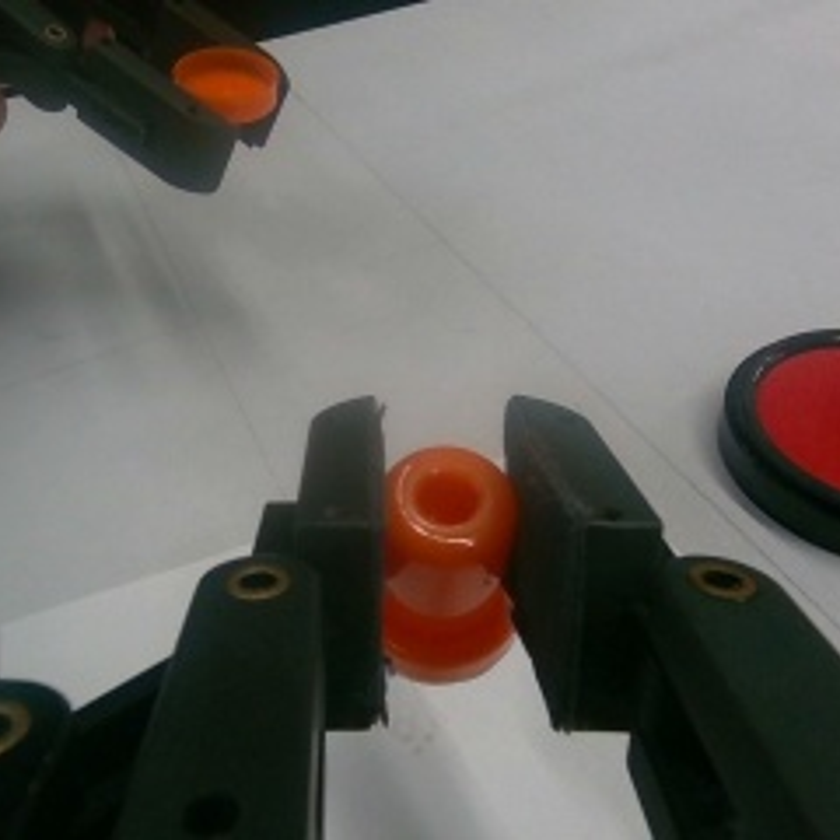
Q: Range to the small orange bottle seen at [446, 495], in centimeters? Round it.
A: 8 centimeters
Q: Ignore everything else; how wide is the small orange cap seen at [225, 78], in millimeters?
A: 25 millimeters
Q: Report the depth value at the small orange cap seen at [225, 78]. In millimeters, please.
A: 197 millimeters
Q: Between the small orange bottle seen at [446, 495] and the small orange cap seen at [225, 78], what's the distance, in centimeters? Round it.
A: 16 centimeters
